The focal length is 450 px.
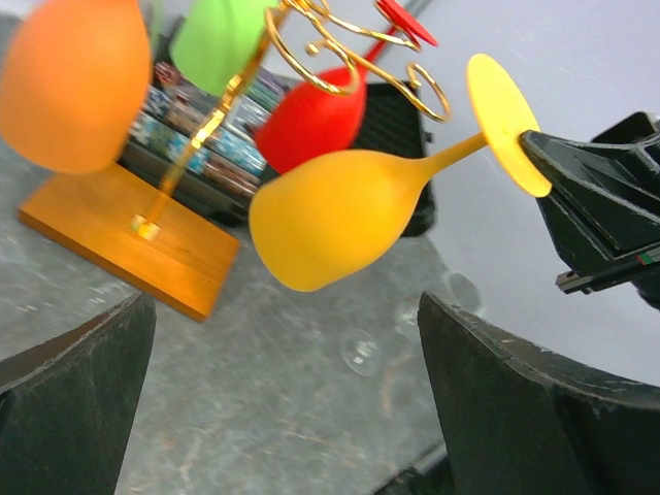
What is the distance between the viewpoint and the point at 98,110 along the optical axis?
247mm

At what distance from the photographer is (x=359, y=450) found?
1.717 feet

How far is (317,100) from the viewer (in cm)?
40.4

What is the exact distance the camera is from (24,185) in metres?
0.433

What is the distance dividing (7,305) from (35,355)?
1.175 feet

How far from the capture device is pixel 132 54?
239mm

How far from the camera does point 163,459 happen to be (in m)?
0.384

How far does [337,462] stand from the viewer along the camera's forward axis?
19.50 inches

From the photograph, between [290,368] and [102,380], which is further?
[290,368]

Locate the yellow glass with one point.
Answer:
(335,217)

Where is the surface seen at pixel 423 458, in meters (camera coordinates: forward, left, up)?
(0.580, -0.119, -0.271)

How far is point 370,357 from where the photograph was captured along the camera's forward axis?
0.618 meters

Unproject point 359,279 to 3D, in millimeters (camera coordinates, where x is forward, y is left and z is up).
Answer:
(693, -43, -50)

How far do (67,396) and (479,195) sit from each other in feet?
2.823

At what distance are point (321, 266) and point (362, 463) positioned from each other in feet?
1.085

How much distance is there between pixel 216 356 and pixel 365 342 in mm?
233

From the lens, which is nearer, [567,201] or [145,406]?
[567,201]

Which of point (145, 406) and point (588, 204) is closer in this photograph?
point (588, 204)
